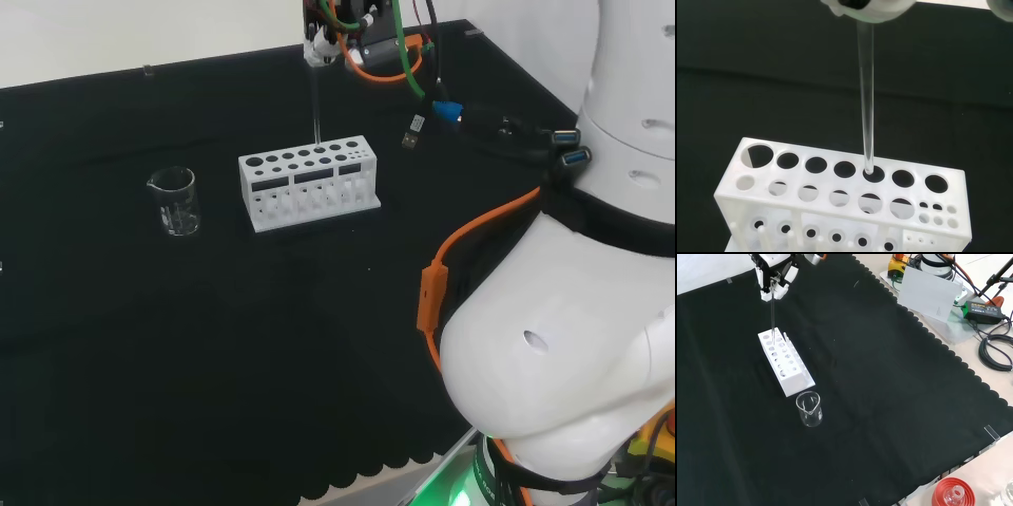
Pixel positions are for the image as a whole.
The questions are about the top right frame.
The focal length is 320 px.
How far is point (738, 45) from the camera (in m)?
0.594
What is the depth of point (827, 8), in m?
0.708
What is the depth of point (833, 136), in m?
0.454
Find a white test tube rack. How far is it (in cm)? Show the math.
Position in the image: (835, 209)
Edge pixels: (714, 194), (967, 194)
Size in the image = 967 − 714 = 253 px
True size ≈ 22.9 cm
Depth = focal length × true size ÷ size in the image = 320 × 22.9 ÷ 253 = 29.0 cm
